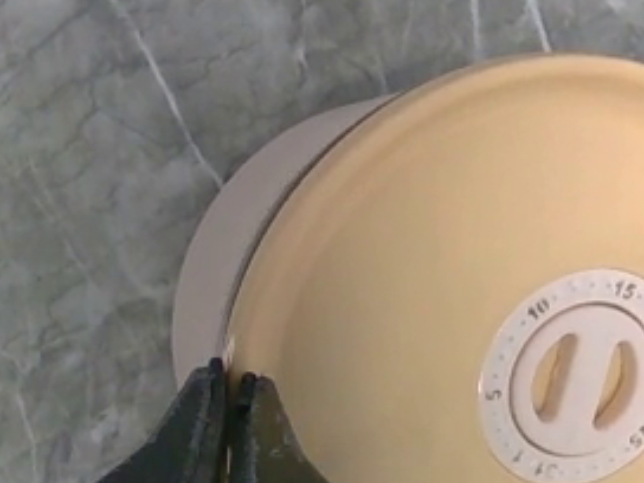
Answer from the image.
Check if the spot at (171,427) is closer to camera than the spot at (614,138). Yes
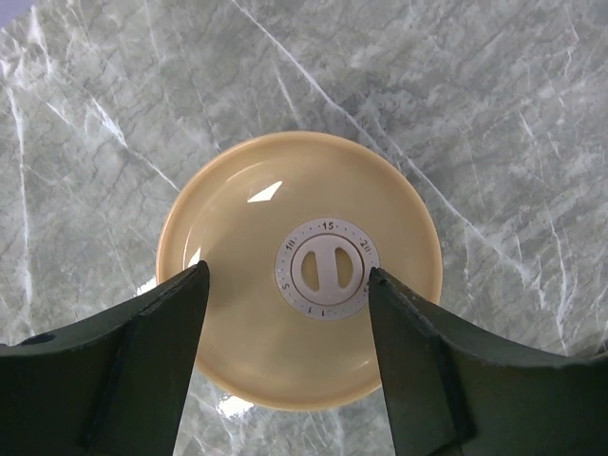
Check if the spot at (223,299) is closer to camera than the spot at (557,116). Yes
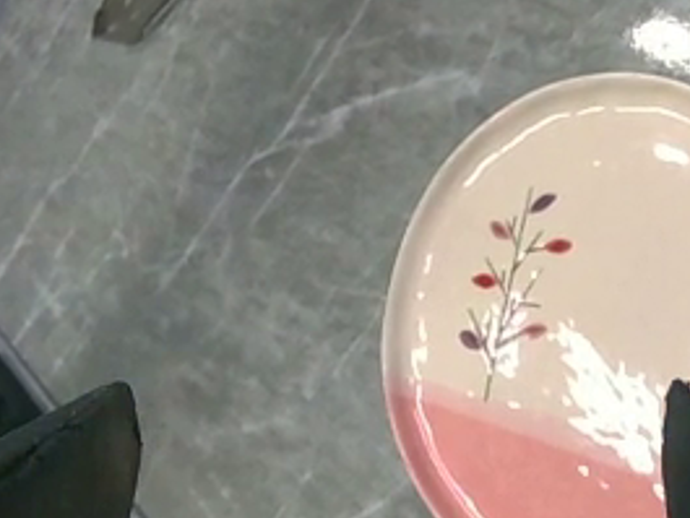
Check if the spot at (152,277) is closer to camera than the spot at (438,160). No
